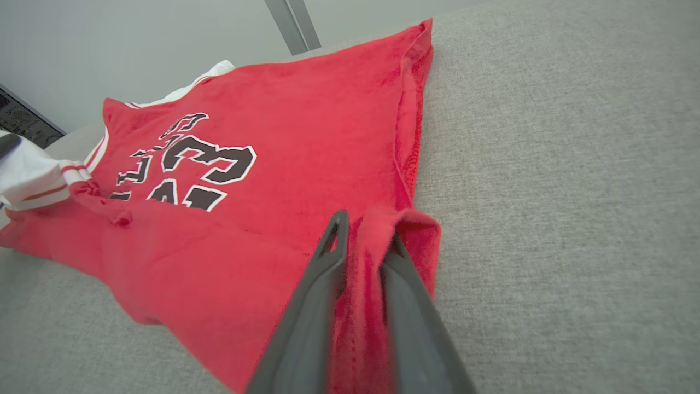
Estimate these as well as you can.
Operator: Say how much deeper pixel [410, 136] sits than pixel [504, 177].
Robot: 0.022m
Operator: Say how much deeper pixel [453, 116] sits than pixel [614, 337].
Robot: 0.083m
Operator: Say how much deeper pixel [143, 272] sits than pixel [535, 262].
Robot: 0.030m
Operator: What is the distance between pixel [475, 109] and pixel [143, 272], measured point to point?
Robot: 0.219m
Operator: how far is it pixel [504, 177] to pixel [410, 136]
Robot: 0.056m
